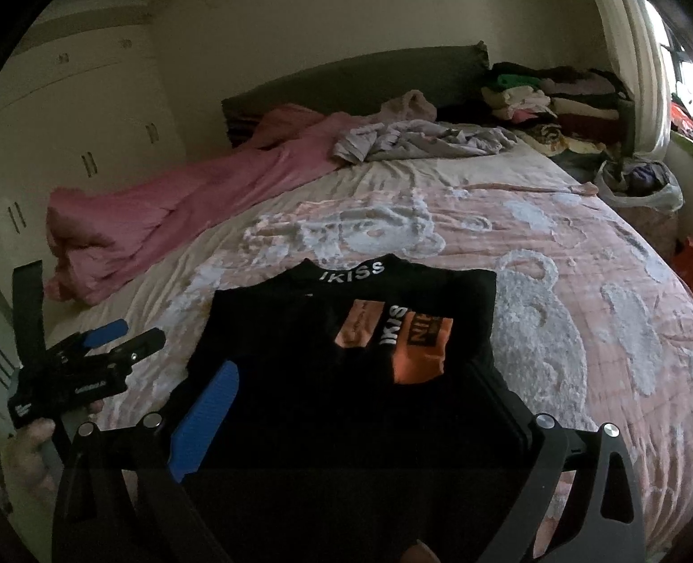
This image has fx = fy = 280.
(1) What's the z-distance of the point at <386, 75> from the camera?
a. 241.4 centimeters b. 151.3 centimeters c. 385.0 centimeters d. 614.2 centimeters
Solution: b. 151.3 centimeters
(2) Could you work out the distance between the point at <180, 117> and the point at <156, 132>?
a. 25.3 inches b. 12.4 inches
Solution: b. 12.4 inches
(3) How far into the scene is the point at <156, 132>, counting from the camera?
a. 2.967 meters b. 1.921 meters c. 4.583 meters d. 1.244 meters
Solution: b. 1.921 meters
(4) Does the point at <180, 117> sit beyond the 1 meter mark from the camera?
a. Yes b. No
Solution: a. Yes
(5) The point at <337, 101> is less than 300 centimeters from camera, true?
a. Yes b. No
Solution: a. Yes
